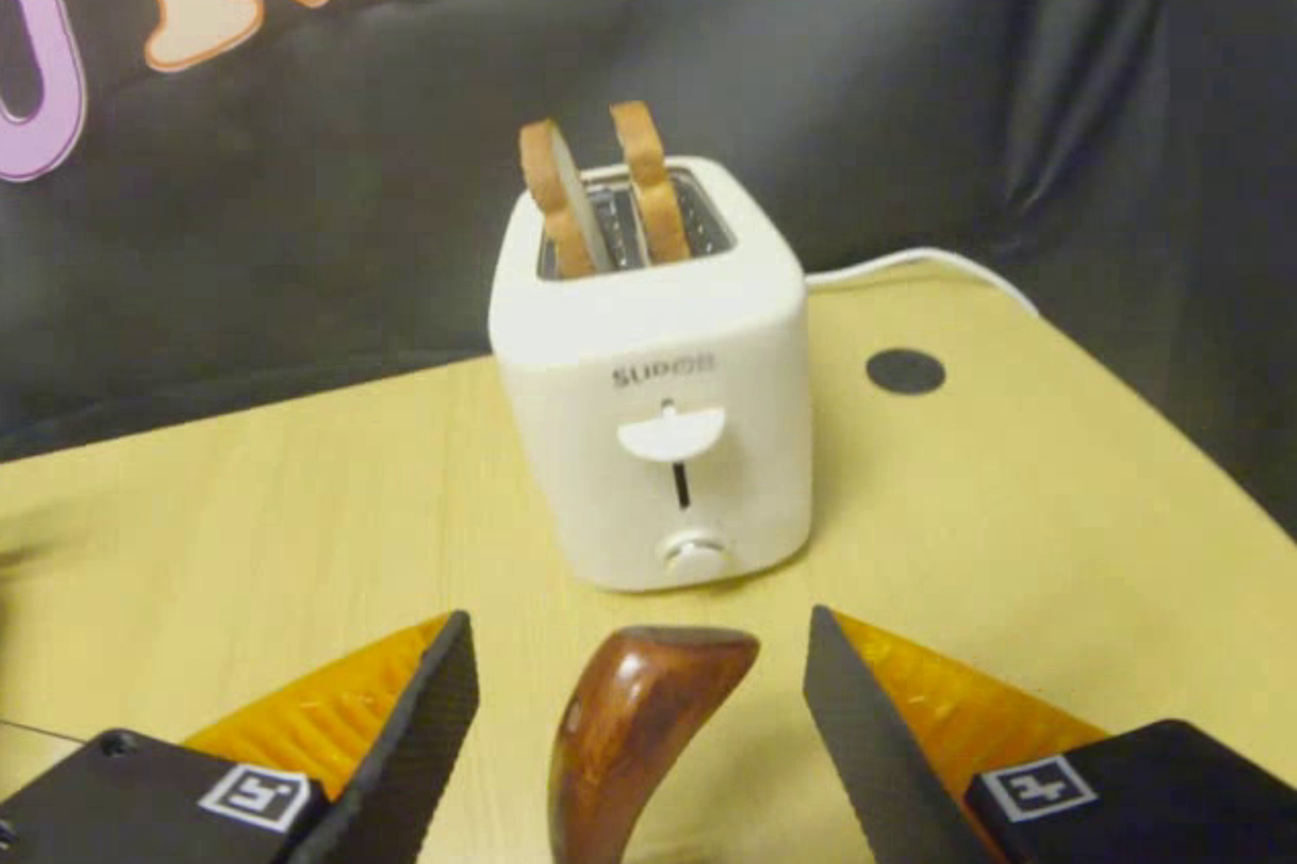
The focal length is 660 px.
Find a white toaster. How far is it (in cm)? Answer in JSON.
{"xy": [649, 349], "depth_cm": 22.6}
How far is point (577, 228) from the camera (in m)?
0.289
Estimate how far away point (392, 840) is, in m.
0.074
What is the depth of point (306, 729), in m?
0.087
